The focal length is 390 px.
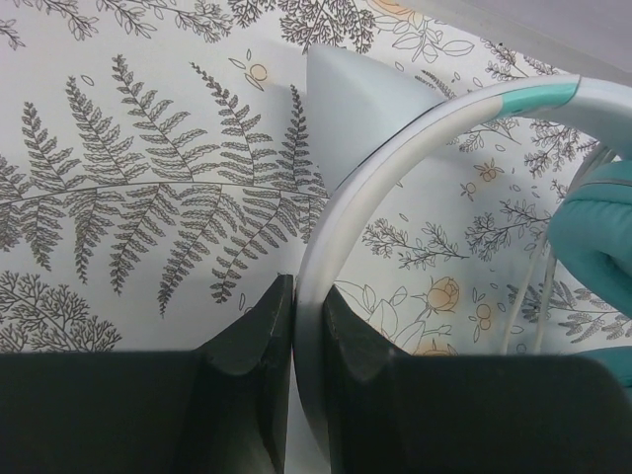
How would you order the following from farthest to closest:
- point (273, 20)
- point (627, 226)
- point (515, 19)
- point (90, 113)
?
point (515, 19) → point (273, 20) → point (90, 113) → point (627, 226)

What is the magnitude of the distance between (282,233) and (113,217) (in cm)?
6.8

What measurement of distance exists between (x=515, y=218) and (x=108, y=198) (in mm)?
199

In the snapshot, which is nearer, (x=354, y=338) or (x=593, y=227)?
(x=354, y=338)

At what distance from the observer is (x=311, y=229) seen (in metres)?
0.173

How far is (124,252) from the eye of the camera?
149 millimetres

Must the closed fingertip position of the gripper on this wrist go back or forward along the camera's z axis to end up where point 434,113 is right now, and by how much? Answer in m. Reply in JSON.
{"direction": "back", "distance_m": 0.049}

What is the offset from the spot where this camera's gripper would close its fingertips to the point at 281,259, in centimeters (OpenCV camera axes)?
(-1.0, -1.0, 1.9)

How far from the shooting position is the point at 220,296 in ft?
0.523

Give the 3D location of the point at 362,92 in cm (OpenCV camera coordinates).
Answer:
(1.5, -4.0, 10.5)

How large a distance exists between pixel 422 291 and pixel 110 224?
0.463 feet

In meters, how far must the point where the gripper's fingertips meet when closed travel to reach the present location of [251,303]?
0.028

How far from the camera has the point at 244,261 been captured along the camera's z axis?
16.3 cm

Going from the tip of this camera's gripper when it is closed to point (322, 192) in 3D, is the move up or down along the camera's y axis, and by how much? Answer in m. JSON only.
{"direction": "up", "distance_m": 0.040}

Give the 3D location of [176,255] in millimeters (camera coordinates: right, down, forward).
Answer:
(-53, 6, 155)

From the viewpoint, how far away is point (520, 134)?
0.213m

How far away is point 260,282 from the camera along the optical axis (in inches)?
6.49

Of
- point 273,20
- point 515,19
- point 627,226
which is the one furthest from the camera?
point 515,19

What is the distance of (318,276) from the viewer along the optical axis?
112 millimetres

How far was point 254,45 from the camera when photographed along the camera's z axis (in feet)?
0.555

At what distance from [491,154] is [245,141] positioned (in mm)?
131

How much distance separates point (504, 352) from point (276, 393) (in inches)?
6.45

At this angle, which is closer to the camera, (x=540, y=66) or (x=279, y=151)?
(x=279, y=151)

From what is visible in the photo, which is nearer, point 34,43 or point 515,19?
point 34,43

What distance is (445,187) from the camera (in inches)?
7.71

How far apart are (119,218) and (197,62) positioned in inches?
2.85

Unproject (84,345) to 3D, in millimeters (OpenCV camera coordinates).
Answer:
(-84, 39, 143)
